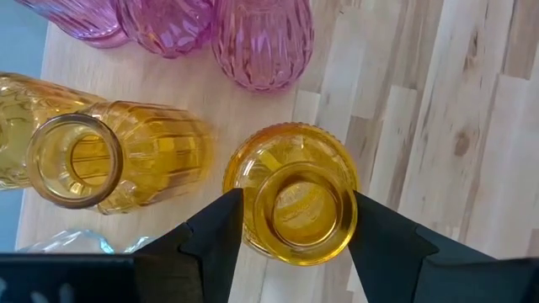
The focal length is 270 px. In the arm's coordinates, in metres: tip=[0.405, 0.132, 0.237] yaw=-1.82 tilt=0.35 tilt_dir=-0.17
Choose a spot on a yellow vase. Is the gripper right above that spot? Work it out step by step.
Yellow vase: at (294, 198)
Going straight down, the gripper lands at: (296, 201)
Offset right in the image ≈ -0.001 m
Offset up in the image ≈ 0.003 m
Image right, in the arm's axes = (cos(yaw), sin(yaw)) = (cos(-1.82), sin(-1.82)) = (-0.247, -0.969)
Image up, in the arm's axes = (-sin(yaw), cos(yaw)) = (0.969, -0.247)
Move = offset right × image right + offset up × image up = -0.001 × (-0.247, -0.969) + 0.003 × (0.969, -0.247) = (0.003, 0.000) m
New position = tip + move = (0.405, 0.132) + (0.003, 0.000) = (0.408, 0.132) m
Length of the move = √(0.003² + 0.000²) = 0.003 m
Lined up (within 0.02 m)? 0.003 < 0.02, so yes
